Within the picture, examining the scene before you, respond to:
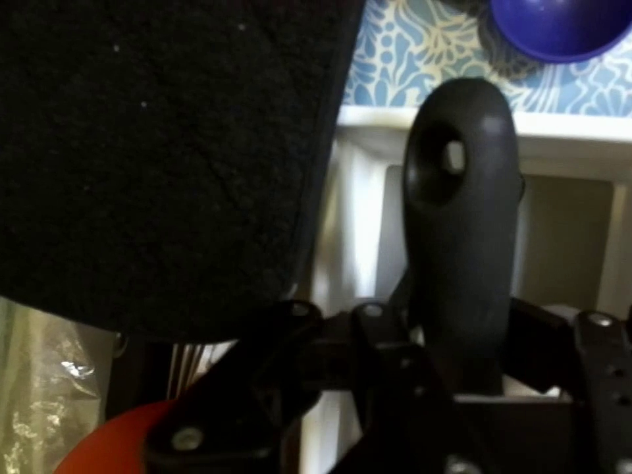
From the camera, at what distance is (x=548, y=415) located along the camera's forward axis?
84 mm

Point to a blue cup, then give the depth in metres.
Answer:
(567, 27), 0.151 metres

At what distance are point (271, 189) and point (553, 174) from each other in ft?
0.339

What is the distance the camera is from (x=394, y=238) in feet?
0.613

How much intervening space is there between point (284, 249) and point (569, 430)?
0.081 metres

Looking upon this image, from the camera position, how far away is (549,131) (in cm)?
13.0

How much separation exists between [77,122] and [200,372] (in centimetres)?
11.0

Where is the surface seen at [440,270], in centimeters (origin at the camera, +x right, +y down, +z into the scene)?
(2.9, 0.8, 10.9)

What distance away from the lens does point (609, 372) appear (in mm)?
91

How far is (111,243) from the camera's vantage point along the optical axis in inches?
5.74

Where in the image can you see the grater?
(468, 198)

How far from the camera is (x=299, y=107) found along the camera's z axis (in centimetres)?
12.9

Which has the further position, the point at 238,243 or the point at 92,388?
the point at 92,388

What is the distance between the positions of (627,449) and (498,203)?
0.049 m

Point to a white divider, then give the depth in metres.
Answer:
(606, 128), 0.126 metres

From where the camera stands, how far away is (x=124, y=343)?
210 mm

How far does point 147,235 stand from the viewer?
14.2 centimetres

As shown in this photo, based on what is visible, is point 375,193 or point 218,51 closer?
point 218,51

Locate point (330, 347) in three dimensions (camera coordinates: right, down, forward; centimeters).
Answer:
(0.3, 2.5, 11.0)

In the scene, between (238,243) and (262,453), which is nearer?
(262,453)
